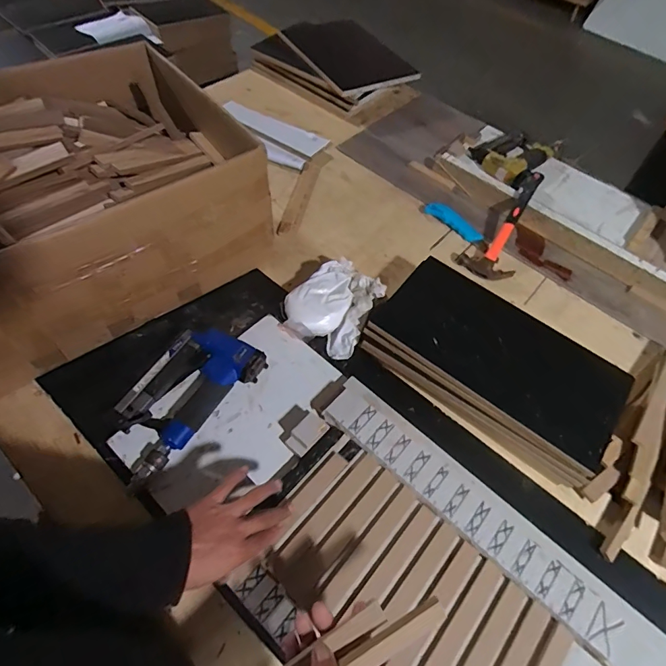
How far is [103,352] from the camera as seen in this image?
64.7cm

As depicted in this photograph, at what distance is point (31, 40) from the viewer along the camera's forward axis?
4.385 ft

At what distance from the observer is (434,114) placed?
1.046 metres

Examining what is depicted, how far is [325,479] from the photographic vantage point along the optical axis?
0.544 metres

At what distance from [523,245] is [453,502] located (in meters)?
0.550

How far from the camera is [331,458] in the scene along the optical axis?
55.7 centimetres

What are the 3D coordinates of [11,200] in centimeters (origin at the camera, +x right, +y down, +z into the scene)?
(-42.6, -17.5, 55.6)

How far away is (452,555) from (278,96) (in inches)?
41.73

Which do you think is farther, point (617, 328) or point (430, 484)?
point (617, 328)

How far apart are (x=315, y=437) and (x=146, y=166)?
0.474 m

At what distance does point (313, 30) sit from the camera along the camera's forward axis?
1207 mm

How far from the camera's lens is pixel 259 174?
60.7cm

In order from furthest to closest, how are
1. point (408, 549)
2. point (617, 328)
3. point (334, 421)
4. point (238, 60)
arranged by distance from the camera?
1. point (238, 60)
2. point (617, 328)
3. point (334, 421)
4. point (408, 549)

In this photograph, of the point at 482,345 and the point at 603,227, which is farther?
the point at 603,227

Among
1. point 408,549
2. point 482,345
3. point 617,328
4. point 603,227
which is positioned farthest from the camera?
point 603,227

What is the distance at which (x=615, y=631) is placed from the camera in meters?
0.462

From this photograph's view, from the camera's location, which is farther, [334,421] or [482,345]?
[482,345]

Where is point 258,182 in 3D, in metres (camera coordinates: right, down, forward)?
(-0.109, -0.220, 0.615)

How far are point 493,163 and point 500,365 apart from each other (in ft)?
1.671

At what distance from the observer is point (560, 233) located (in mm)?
834

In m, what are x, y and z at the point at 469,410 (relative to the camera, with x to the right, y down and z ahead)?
(0.201, 0.115, 0.619)

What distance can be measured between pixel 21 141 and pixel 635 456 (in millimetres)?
949

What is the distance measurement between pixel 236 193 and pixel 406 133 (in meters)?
0.644
